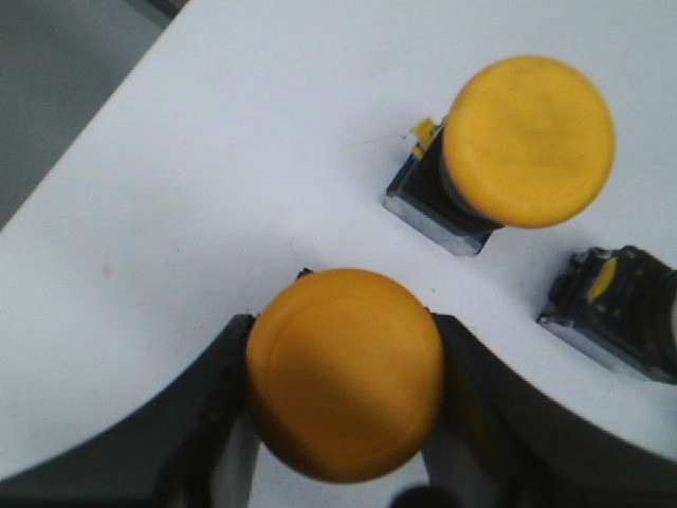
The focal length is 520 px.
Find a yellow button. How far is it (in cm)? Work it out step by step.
Location: (344, 386)
Edge pixels: (345, 269), (345, 483)
Span in pixels = 483 - 269 = 214 px
True span ≈ 4.0 cm
Distance = focal length × true span / span in pixels = 520 × 4.0 / 214 = 9.7 cm
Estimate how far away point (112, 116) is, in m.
0.180
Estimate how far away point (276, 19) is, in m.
0.189
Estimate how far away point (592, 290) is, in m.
0.155
